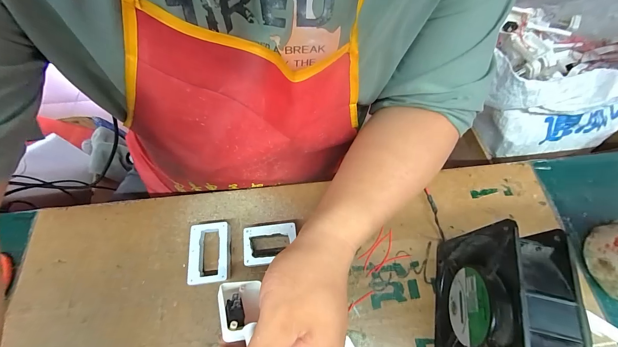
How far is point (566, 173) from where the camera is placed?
1.098 feet

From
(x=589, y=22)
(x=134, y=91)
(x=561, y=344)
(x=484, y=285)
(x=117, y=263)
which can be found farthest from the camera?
(x=589, y=22)

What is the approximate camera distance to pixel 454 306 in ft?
0.77

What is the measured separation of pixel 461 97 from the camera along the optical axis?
270mm

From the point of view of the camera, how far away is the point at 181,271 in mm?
284

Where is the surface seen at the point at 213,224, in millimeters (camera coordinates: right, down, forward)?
(-105, 56, 289)

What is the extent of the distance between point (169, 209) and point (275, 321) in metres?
0.22

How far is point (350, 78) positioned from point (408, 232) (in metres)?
0.18

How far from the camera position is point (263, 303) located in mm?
170

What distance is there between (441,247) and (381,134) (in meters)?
0.14

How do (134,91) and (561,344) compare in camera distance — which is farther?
(134,91)

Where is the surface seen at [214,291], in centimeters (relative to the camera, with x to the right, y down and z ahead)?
(-10.0, 12.4, 27.8)

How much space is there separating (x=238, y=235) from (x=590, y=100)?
0.52 m

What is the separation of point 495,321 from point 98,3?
0.34 meters

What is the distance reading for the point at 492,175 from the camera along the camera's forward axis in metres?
0.33

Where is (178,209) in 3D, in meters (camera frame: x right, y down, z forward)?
(-0.154, 0.043, 0.312)

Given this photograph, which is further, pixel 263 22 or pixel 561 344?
pixel 263 22

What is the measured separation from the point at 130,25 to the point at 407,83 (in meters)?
0.24

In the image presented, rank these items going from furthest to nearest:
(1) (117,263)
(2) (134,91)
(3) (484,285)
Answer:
1. (1) (117,263)
2. (2) (134,91)
3. (3) (484,285)

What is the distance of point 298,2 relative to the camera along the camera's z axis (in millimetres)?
195

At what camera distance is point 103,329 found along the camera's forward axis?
26.0cm

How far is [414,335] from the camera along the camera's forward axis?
26.2 cm
